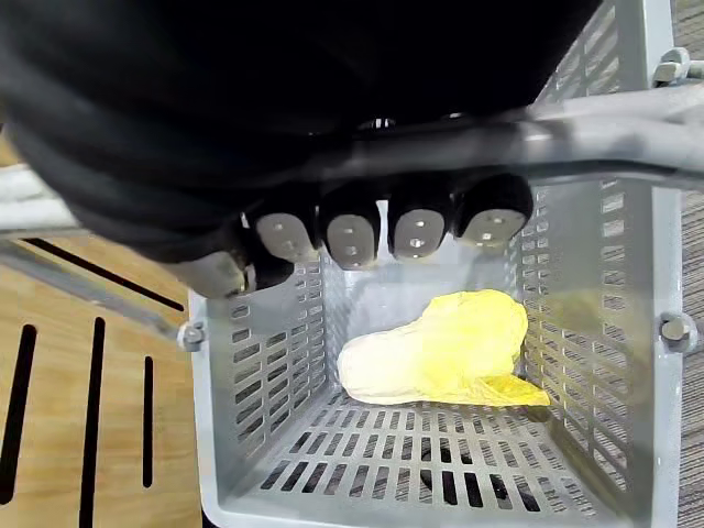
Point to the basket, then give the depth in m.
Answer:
[259,374], 0.264 m

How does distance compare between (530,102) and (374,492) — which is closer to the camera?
(530,102)

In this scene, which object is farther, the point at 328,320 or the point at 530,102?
the point at 328,320

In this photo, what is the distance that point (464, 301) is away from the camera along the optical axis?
0.343 meters

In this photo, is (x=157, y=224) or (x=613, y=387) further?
(x=613, y=387)

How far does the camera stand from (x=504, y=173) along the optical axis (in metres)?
0.073

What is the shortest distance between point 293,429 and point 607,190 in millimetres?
288

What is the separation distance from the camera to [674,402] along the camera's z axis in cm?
15.1

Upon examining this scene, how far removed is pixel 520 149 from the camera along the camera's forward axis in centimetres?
6.6

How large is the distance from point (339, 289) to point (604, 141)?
1.056ft

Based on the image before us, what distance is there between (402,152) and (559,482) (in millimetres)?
256

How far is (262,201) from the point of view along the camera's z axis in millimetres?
74

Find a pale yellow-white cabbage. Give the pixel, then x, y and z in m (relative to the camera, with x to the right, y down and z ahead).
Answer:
(440, 348), at (0.099, 0.073, 0.340)

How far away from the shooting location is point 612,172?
2.72 inches

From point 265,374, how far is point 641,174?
26.1 centimetres

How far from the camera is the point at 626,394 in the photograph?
0.577 feet

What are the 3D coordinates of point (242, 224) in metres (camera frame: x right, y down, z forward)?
(-0.026, -0.014, 0.087)

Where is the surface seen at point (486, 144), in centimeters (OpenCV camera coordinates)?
(2.9, -2.7, 6.7)

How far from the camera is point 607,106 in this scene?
0.063 m
